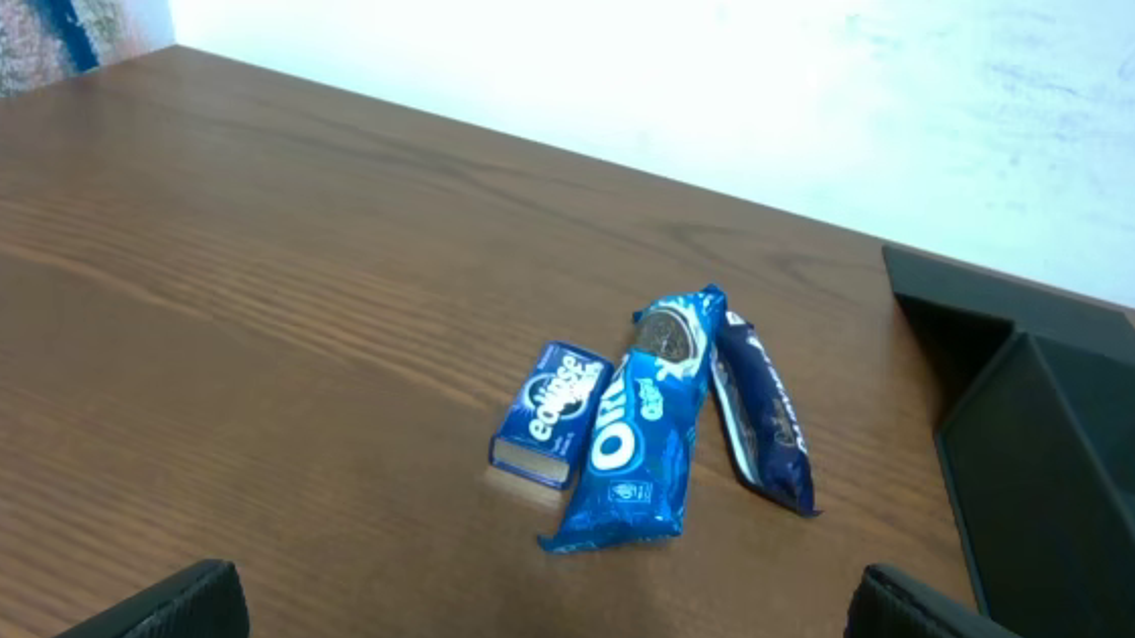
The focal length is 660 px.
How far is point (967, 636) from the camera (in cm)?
7.1
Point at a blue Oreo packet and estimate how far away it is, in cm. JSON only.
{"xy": [625, 509], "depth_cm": 26.2}
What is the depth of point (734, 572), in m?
0.285
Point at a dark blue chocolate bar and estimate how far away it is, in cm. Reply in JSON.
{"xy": [540, 442], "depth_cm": 29.2}
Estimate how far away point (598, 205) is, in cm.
53.2
